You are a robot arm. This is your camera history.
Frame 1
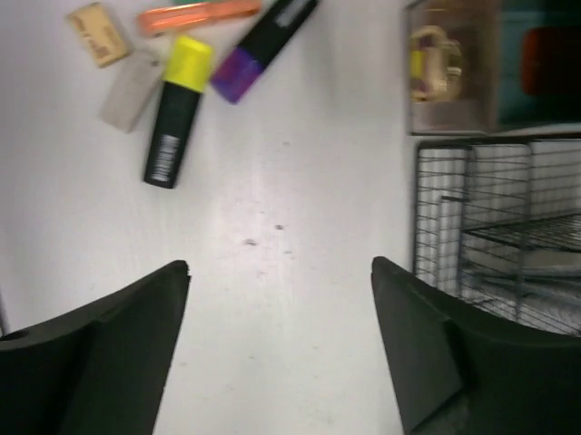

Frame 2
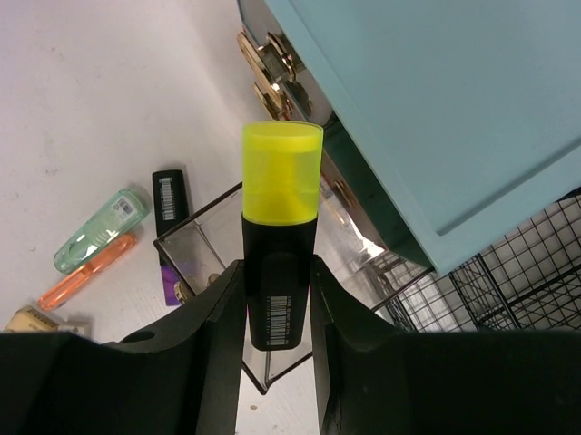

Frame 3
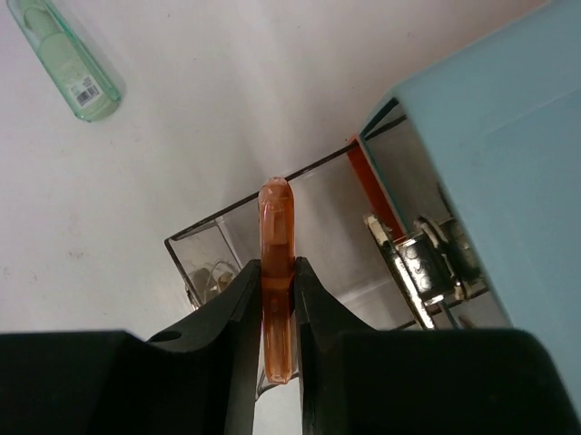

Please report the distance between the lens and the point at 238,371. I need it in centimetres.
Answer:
About 7.5cm
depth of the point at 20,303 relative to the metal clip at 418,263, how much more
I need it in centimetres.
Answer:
About 14.4cm
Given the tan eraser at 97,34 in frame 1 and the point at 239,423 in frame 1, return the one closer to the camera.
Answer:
The tan eraser at 97,34 in frame 1
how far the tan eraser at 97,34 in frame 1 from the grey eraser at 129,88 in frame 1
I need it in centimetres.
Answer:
About 3.6cm
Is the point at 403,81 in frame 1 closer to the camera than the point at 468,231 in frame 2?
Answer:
No
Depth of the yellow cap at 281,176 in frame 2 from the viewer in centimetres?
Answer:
About 11.7cm
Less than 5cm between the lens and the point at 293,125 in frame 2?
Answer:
No
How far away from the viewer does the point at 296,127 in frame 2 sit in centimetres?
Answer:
About 11.7cm
